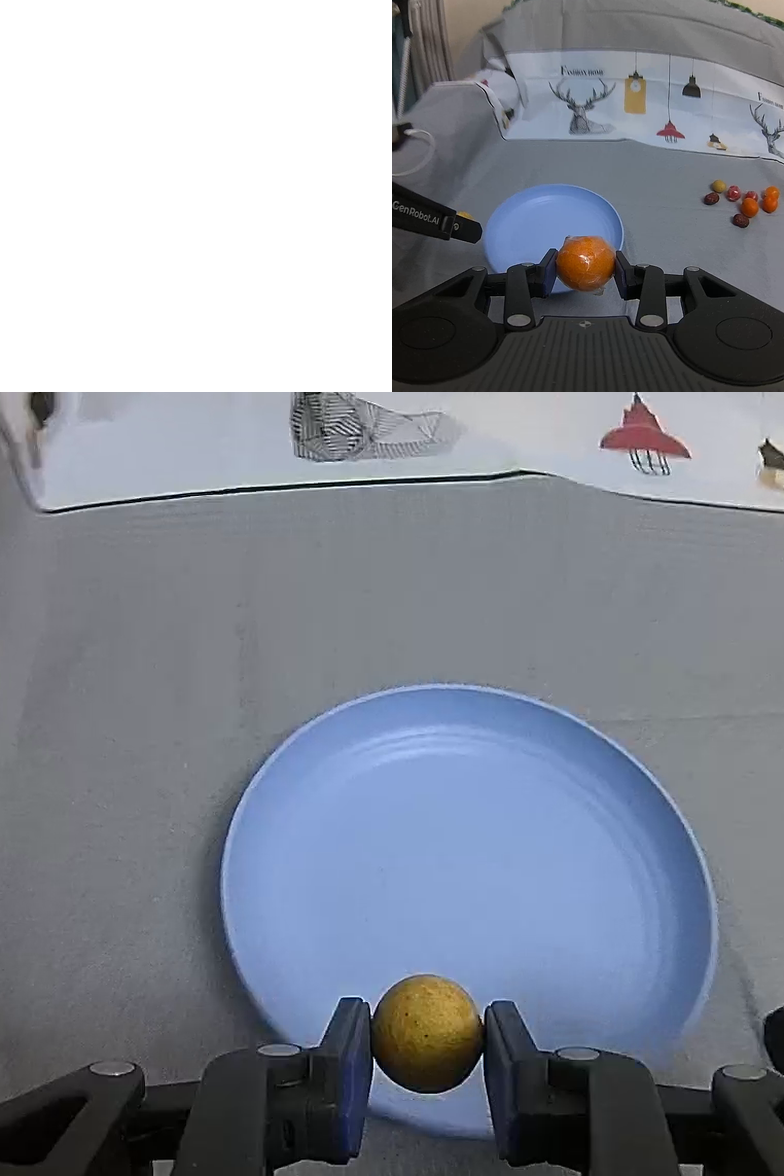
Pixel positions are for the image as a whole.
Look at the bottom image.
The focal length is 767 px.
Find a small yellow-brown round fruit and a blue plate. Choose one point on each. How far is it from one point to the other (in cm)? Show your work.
Small yellow-brown round fruit: pixel (429, 1035), depth: about 13.0 cm
Blue plate: pixel (465, 859), depth: about 32.2 cm
Gap in the image plane: about 2.9 cm
Depth gap = 32.2 - 13.0 = 19.2 cm
Straight-line distance = sqrt(gap in the image plane^2 + depth gap^2) = sqrt(2.9^2 + 19.2^2) = 19.4 cm
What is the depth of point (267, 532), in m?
0.426
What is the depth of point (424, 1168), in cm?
25.6
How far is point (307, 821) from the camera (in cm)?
31.4
